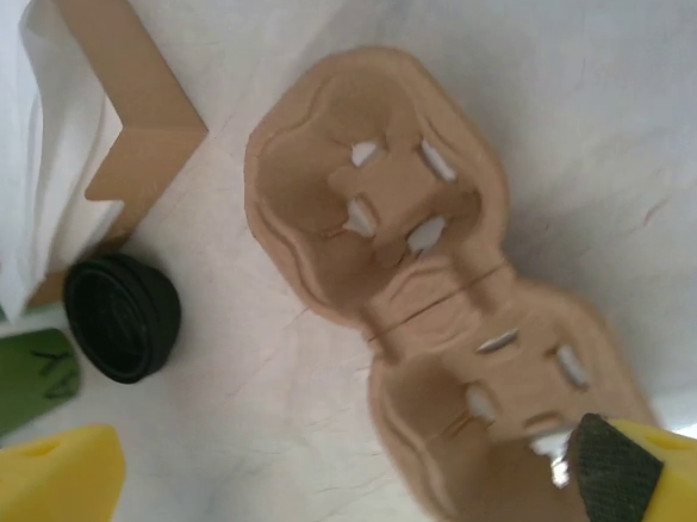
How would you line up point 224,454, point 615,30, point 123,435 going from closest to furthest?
point 615,30 → point 224,454 → point 123,435

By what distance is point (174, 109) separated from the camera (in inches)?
10.76

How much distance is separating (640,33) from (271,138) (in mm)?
148

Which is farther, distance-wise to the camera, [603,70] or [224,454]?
[224,454]

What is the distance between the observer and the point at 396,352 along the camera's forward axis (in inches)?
8.02

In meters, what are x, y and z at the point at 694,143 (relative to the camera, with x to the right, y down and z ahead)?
(0.125, -0.042, 0.170)

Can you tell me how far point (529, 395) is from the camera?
212 millimetres

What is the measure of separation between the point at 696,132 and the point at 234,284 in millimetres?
243

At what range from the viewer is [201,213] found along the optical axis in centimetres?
30.0

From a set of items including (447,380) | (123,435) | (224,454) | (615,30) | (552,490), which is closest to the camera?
(615,30)

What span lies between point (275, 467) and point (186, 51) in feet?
0.887

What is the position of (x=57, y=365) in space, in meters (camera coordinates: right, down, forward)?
(-0.233, 0.084, 0.368)

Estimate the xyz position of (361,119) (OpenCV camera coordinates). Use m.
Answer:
(0.006, -0.064, 0.213)

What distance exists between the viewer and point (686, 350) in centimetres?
18.1

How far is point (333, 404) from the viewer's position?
0.900 ft

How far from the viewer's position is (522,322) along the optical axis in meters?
0.209

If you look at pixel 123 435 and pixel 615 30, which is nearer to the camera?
pixel 615 30

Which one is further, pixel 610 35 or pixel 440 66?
pixel 440 66

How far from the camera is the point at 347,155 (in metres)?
0.235

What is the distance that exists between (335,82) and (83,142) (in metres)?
0.156

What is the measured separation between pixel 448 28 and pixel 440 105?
58 millimetres

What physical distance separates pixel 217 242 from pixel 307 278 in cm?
10.8

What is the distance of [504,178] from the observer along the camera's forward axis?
165 mm
